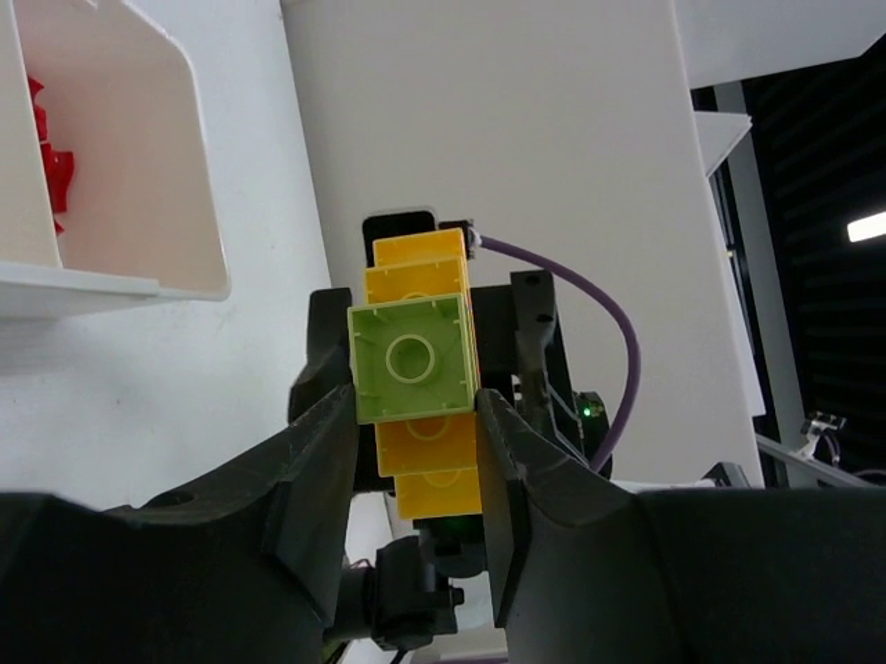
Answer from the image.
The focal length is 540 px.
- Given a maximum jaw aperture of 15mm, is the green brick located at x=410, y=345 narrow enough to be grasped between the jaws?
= no
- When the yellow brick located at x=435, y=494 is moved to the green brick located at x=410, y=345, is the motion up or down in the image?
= up
